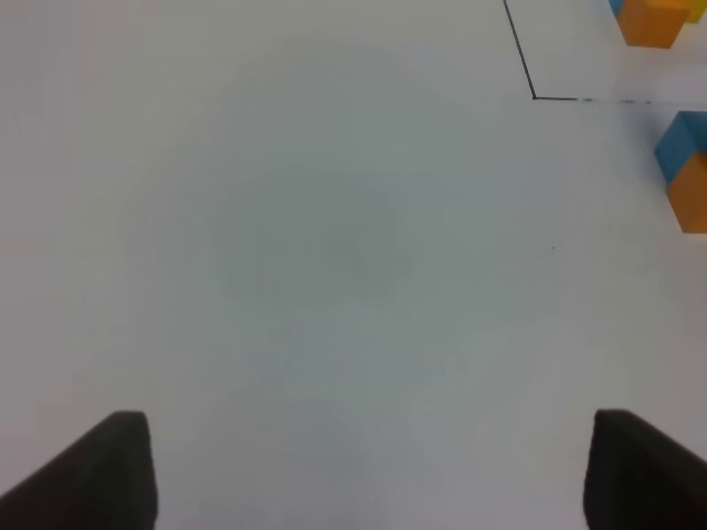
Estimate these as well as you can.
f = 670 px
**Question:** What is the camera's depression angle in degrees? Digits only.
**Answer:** 56

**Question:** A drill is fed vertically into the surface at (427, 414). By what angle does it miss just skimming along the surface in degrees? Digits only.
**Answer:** 90

